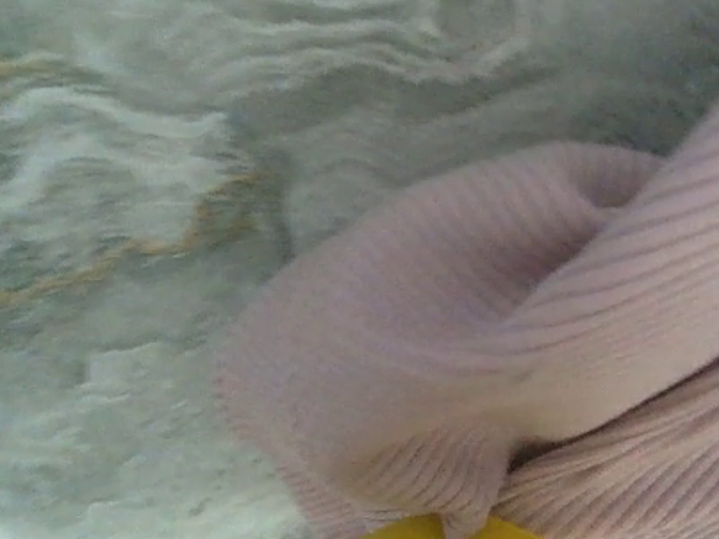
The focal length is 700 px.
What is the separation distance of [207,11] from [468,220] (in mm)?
34

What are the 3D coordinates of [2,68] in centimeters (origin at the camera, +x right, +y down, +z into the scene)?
(-3.7, -2.1, 7.9)

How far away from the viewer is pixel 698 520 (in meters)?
0.090

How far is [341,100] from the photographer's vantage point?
7.8 cm

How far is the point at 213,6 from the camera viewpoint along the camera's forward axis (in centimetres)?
7.5

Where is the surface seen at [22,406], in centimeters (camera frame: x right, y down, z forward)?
(-4.5, 1.8, 9.8)

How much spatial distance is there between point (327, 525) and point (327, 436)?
2.8 centimetres

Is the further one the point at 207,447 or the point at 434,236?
the point at 207,447

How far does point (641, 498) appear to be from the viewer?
0.088 meters

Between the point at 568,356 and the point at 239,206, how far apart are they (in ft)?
0.135

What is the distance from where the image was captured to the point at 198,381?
9.5 centimetres

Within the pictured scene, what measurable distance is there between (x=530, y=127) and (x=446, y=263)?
0.019m

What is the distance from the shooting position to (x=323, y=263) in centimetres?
7.9

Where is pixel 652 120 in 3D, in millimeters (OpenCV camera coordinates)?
(33, -17, 77)

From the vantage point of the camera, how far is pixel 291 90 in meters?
0.078

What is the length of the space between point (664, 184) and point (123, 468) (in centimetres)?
8.1

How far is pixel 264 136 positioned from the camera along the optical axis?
0.263 feet

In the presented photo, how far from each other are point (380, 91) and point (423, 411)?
35 millimetres

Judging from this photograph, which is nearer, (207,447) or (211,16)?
(211,16)

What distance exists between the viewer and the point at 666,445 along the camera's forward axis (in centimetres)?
8.4
